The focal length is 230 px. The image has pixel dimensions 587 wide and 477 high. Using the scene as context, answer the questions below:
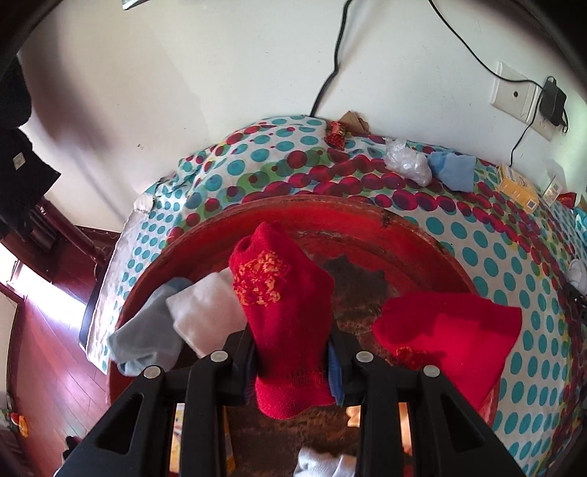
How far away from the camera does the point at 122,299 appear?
0.373 metres

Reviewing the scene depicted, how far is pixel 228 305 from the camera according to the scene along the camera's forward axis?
146 millimetres

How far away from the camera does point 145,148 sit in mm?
446

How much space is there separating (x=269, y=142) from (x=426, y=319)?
27.6cm

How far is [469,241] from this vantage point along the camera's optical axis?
0.652ft

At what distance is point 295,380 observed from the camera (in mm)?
82

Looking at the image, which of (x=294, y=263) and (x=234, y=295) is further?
(x=234, y=295)

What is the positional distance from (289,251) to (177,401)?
0.265ft

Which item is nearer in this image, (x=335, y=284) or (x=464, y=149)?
(x=335, y=284)

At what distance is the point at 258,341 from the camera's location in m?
0.090

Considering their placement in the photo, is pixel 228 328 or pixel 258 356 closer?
pixel 258 356

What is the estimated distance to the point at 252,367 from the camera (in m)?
0.080

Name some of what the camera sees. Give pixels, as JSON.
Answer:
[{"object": "reddish wooden floor", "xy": [48, 360]}]

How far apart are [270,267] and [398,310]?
3.67 inches

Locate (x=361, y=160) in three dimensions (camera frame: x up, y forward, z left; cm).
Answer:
(12.4, 27.1, -9.5)

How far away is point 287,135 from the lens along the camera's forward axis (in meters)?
0.285

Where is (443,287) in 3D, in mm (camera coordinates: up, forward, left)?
(-30, 160, -133)

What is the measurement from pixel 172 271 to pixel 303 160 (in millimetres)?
203
